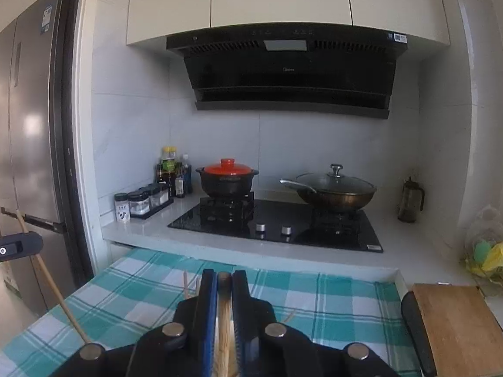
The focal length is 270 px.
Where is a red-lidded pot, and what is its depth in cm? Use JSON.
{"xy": [227, 178], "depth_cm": 99.4}
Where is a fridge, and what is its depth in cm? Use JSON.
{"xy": [25, 174], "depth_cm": 99.0}
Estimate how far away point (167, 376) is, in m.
0.06
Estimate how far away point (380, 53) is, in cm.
75.0
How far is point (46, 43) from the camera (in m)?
0.75
